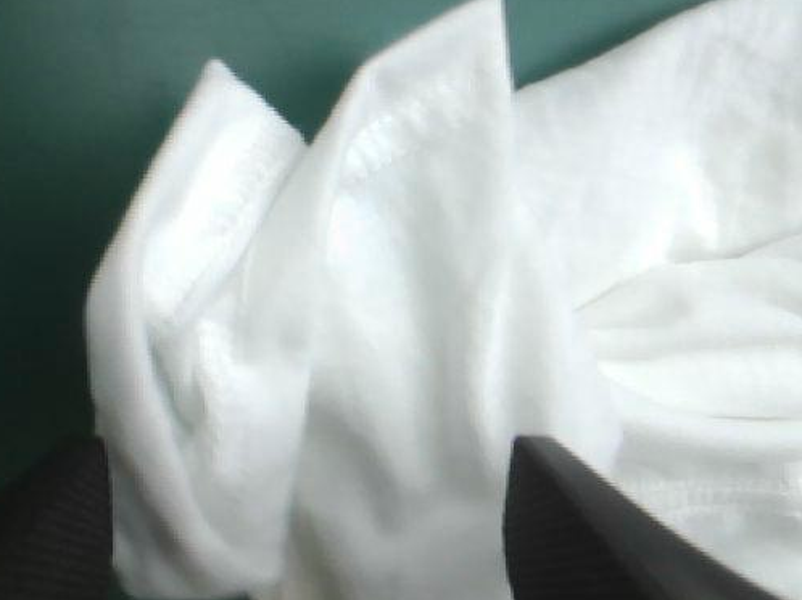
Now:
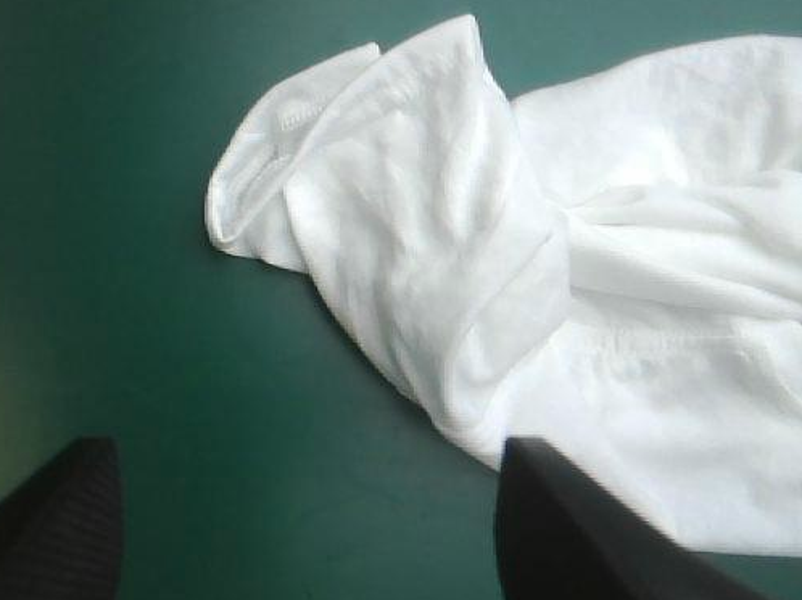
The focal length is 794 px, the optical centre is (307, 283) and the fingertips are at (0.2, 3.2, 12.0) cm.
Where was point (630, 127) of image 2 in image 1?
[646, 157]
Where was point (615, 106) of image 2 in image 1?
[630, 127]
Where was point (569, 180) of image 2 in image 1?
[564, 273]
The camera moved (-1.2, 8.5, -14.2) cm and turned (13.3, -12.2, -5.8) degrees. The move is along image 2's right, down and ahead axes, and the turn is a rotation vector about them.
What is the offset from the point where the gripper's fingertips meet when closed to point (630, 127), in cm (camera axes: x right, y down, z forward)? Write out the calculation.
Same point in image 1: (646, 157)
Lens distortion: small
Corrected for the turn = (646, 157) rotated by (-13.3, 12.2, 5.8) degrees = (870, 387)
Disparity in y = 387 - 127 = 260 px
Pixels from centre = 387 - 283 = 104 px
Depth = (focal length * move down - pixels from centre * move ahead) / disparity = (794 * 8.5 - 104 * (-14.2)) / 260 = (6749 - (-1476.8)) / 260 = 8225.8 / 260 = 31.6 cm
Right of the camera = (x - centre x) * depth / focal length = (630 - 307) * 31.6 / 794 = 12.9 cm
Down from the camera = (y - centre y) * depth / focal length = (127 - 283) * 31.6 / 794 = -6.2 cm
Offset = (right, down, depth) - fingertips = (12.9, -6.2, 31.6) - (0.2, 3.2, 12.0) = (12.7, -9.4, 19.6) cm
Would the fingertips close on that exact spot? no
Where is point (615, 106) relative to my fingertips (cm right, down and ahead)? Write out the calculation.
Same point in image 1: (630, 127)
Lens distortion: small
Corrected for the turn = (630, 127) rotated by (-13.3, 12.2, 5.8) degrees = (849, 352)
Disparity in y = 352 - 106 = 246 px
Pixels from centre = 352 - 283 = 69 px
Depth = (focal length * move down - pixels from centre * move ahead) / disparity = (794 * 8.5 - 69 * (-14.2)) / 246 = (6749 - (-979.8)) / 246 = 7728.8 / 246 = 31.4 cm
Right of the camera = (x - centre x) * depth / focal length = (615 - 307) * 31.4 / 794 = 12.2 cm
Down from the camera = (y - centre y) * depth / focal length = (106 - 283) * 31.4 / 794 = -7.0 cm
Offset = (right, down, depth) - fingertips = (12.2, -7.0, 31.4) - (0.2, 3.2, 12.0) = (12.0, -10.2, 19.4) cm
Would the fingertips close on that exact spot? no
